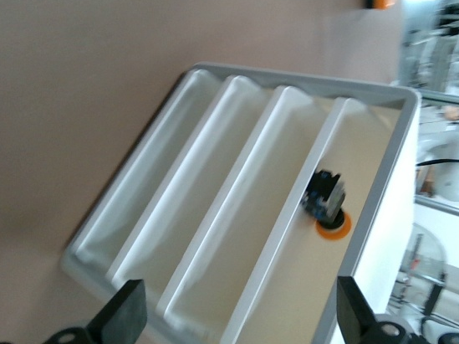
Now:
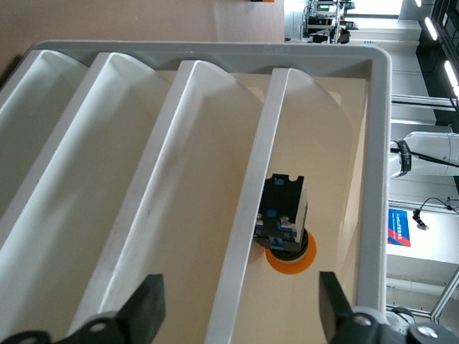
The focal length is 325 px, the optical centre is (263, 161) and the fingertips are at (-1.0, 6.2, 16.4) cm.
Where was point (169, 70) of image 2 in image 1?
[271, 88]
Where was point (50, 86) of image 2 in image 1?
[198, 94]
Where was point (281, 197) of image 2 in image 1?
[323, 185]
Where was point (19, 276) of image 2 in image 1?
[171, 206]
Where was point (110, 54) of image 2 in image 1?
[235, 77]
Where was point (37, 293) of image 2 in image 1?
[178, 217]
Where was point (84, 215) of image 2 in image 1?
[207, 177]
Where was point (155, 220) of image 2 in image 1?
[247, 186]
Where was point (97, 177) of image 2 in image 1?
[217, 155]
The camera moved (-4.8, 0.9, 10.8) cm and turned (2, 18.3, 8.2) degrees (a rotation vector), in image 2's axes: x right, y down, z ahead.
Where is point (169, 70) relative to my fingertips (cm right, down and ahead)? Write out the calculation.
Match in image 1: (271, 88)
Lens distortion: small
Without the rotation = (271, 88) rotated by (-2, -18.3, -8.2) degrees = (155, 104)
Shift in y = 104 − 70 = 34 px
Pixels from centre = 104 − 161 = -57 px
Depth = (focal length × move down − pixels from centre × move ahead) ÷ shift = (325 × 0.9 − (-57) × 10.8) ÷ 34 = (292.5 − (-615.6)) ÷ 34 = 908.1 ÷ 34 = 26.7 cm
Right of the camera = (x − centre x) × depth ÷ focal length = (169 − 263) × 26.7 ÷ 325 = -7.7 cm
Down from the camera = (y − centre y) × depth ÷ focal length = (70 − 161) × 26.7 ÷ 325 = -7.5 cm
Offset = (right, down, depth) − fingertips = (-7.7, -7.5, 26.7) − (-1.0, 6.2, 16.4) = (-6.7, -13.7, 10.3) cm
Between the fingers? no
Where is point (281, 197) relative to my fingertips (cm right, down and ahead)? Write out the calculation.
Match in image 1: (323, 185)
Lens distortion: small
Without the rotation = (323, 185) rotated by (-2, -18.3, -8.2) degrees = (222, 195)
Shift in x = 222 − 281 = -59 px
Pixels from centre = 222 − 263 = -41 px
Depth = (focal length × move right − pixels from centre × move ahead) ÷ shift = (325 × (-4.8) − (-41) × 10.8) ÷ (-59) = (-1560 − (-442.8)) ÷ (-59) = -1117.2 ÷ (-59) = 18.9 cm
Right of the camera = (x − centre x) × depth ÷ focal length = (281 − 263) × 18.9 ÷ 325 = 1.0 cm
Down from the camera = (y − centre y) × depth ÷ focal length = (197 − 161) × 18.9 ÷ 325 = 2.1 cm
Offset = (right, down, depth) − fingertips = (1.0, 2.1, 18.9) − (-1.0, 6.2, 16.4) = (2.0, -4.1, 2.5) cm
Between the fingers? no
